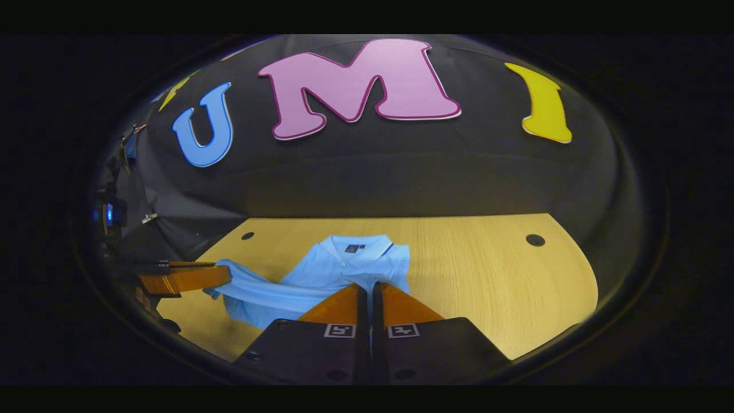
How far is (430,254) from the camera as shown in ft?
1.203

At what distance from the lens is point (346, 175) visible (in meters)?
0.411

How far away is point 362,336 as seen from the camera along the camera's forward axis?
0.214ft

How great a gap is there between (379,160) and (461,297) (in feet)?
1.175

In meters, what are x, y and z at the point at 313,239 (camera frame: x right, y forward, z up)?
(-0.156, 0.483, -0.063)

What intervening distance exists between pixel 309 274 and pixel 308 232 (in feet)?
0.665

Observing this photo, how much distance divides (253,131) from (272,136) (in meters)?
0.067

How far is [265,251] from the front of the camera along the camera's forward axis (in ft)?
1.491

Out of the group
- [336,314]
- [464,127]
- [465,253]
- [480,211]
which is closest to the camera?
[336,314]

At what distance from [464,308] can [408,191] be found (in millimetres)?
335

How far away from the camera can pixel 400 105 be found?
0.241m

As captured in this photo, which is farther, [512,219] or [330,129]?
[512,219]

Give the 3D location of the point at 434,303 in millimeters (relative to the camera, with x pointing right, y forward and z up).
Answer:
(119, 254, -165)

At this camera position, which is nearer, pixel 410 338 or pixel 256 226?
pixel 410 338

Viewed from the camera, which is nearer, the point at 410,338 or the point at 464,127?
the point at 410,338

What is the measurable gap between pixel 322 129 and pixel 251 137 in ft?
0.678

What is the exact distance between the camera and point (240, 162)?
1.248ft

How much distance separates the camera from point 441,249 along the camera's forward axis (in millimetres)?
372

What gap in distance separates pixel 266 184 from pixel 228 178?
0.613 feet

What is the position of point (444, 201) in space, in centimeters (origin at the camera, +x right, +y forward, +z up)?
(20.7, 43.5, 5.7)

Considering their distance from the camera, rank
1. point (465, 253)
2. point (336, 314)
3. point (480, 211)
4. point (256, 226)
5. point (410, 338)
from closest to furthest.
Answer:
point (410, 338) < point (336, 314) < point (465, 253) < point (480, 211) < point (256, 226)

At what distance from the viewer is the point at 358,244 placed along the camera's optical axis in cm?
42.3

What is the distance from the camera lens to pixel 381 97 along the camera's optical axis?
0.231 m
